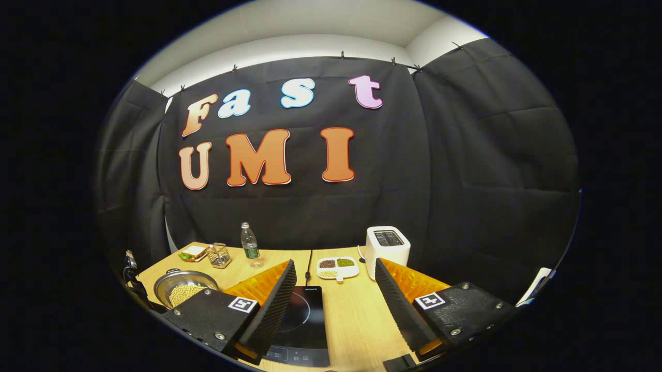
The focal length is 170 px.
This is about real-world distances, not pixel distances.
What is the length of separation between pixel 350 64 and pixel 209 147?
1.085m

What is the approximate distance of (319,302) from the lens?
0.339 metres

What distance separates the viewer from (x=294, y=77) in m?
0.788

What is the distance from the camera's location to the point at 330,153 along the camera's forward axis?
32.83 inches

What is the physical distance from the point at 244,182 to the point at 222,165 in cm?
18.1

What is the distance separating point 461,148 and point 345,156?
2.082 ft

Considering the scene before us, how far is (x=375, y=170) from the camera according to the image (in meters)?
0.857

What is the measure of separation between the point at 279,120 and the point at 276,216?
1.944 feet

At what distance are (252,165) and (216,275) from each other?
641 millimetres

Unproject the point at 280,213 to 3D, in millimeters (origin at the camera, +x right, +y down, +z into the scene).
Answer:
(-274, 138, 835)

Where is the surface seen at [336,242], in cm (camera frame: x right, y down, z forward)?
(2.5, 32.4, 87.0)

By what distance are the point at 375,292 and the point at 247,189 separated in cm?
79.4

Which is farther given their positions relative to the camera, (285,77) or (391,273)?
(285,77)

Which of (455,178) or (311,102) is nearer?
(455,178)

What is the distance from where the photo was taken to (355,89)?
82.3cm

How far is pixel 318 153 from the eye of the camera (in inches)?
32.65

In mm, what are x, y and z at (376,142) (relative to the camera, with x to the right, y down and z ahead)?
(241, -293, 847)

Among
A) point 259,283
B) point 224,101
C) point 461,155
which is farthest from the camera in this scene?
point 224,101

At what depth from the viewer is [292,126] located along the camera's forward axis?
80.7 centimetres

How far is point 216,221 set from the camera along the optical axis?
0.792 metres

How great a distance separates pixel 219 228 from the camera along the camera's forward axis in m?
0.796

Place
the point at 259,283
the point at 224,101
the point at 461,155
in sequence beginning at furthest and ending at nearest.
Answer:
the point at 224,101 → the point at 461,155 → the point at 259,283

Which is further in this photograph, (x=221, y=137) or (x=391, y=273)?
(x=221, y=137)
